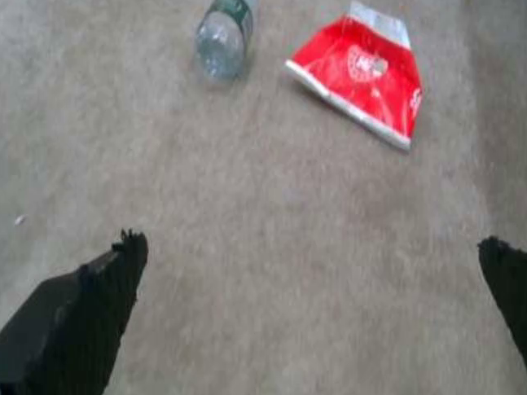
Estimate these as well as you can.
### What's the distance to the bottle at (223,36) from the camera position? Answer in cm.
Around 43.8 cm.

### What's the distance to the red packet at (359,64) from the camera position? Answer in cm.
Around 46.6 cm.

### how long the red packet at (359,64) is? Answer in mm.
Around 141 mm.

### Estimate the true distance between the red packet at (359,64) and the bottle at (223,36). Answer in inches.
Around 6.3 in.

